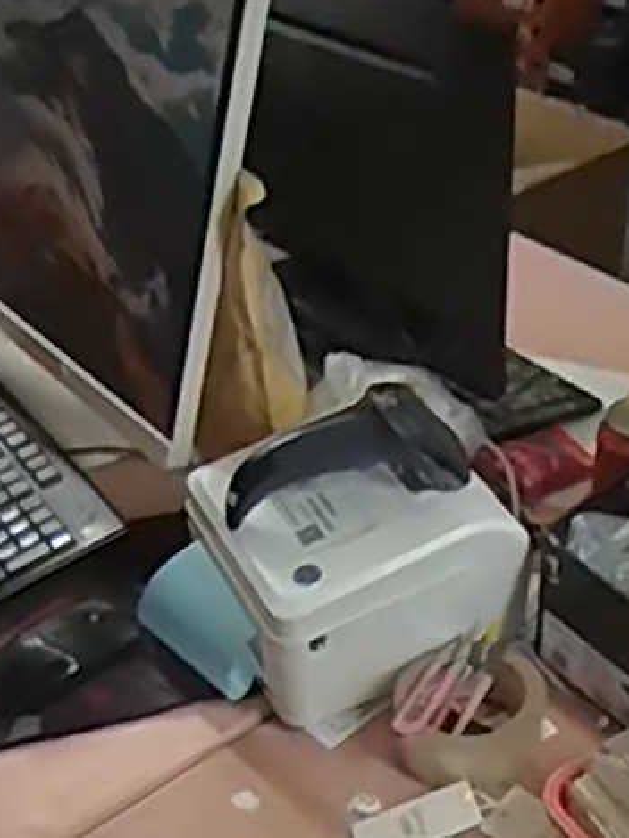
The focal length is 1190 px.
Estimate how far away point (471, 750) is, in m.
0.771
